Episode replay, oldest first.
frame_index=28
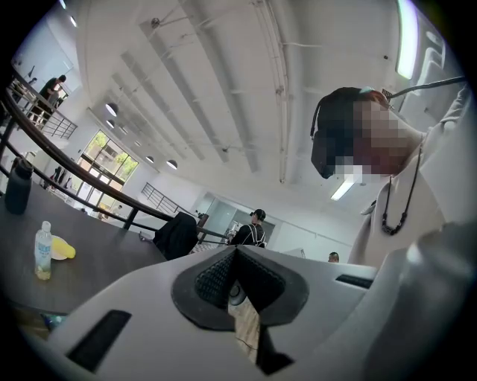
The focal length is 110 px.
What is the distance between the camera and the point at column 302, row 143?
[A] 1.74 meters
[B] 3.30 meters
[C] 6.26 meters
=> A
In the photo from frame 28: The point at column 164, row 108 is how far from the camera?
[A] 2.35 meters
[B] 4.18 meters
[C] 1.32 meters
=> A
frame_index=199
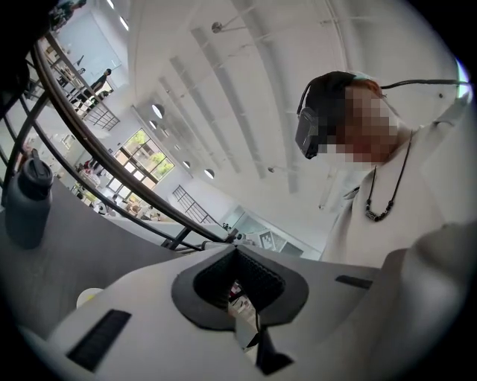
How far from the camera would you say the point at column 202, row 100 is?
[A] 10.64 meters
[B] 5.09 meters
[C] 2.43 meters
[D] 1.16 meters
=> C
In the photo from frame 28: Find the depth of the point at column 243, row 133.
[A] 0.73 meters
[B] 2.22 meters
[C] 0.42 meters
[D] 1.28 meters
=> B
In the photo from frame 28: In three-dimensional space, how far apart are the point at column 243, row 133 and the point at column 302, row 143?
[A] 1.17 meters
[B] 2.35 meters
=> A
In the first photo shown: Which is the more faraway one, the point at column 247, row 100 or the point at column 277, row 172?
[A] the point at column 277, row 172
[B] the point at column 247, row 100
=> A
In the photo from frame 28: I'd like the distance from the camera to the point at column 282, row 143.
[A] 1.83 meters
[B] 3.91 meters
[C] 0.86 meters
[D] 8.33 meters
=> A
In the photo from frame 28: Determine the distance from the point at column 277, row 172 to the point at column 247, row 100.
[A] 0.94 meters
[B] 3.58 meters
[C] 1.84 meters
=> C
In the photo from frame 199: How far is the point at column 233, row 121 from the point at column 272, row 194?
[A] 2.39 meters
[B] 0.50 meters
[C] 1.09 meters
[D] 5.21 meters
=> A
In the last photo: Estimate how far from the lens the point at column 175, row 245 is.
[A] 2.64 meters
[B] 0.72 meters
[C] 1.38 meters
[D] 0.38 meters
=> B
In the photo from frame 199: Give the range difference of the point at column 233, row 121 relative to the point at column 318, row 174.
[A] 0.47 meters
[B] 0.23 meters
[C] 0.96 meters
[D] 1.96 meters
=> A
